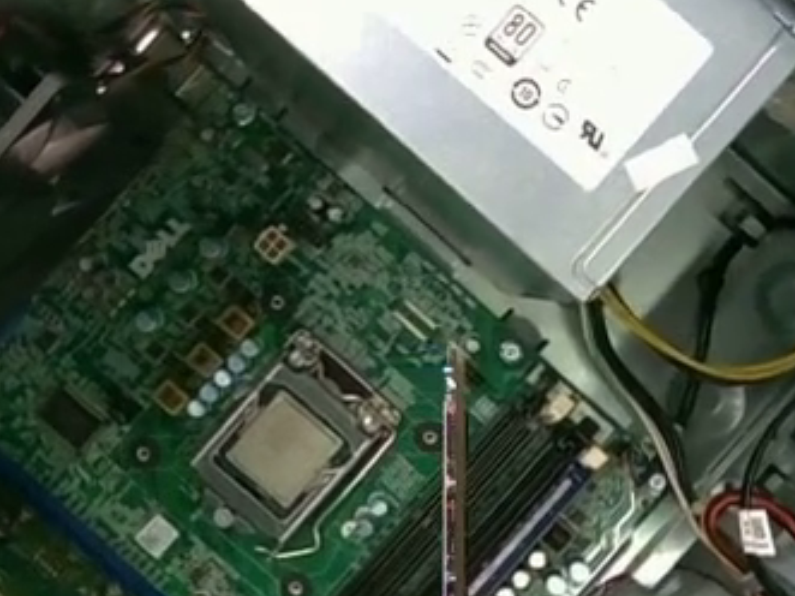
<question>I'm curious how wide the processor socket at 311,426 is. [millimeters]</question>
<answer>67</answer>
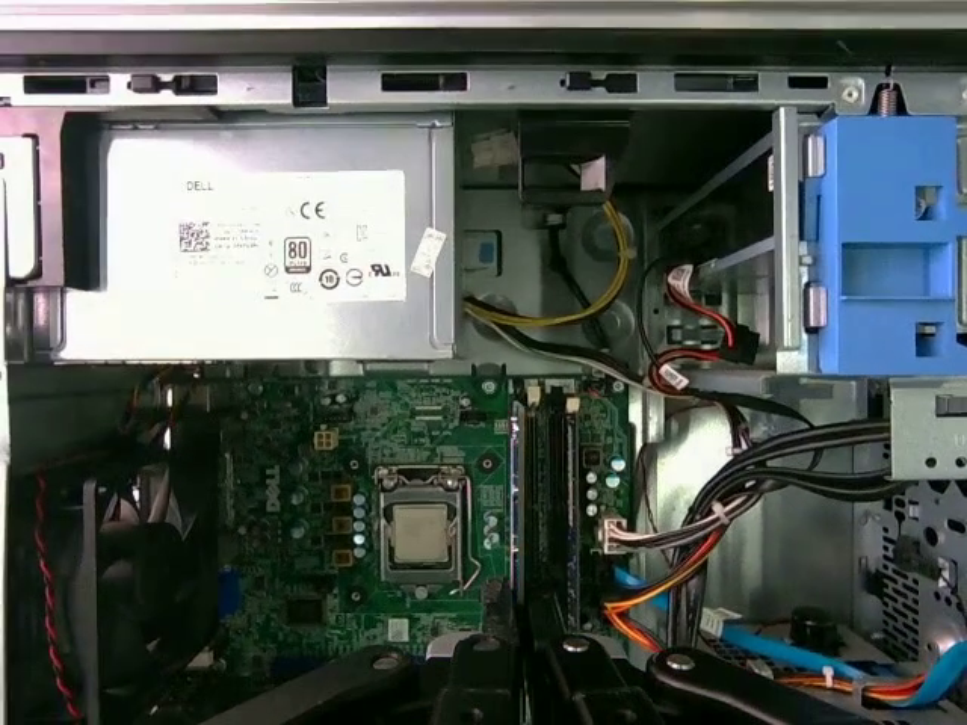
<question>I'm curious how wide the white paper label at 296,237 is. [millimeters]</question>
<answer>41</answer>
